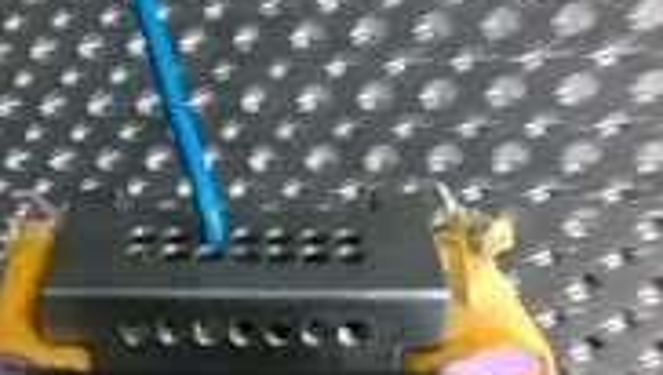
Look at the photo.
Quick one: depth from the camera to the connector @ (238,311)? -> It's roughly 11 centimeters from the lens.
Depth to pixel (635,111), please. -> It's 32 centimeters away.
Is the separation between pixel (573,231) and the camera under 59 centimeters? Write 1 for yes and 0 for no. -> 1
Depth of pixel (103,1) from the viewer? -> Close to 37 centimeters.
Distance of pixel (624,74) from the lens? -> Approximately 31 centimeters.
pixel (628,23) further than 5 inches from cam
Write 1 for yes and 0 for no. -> 1
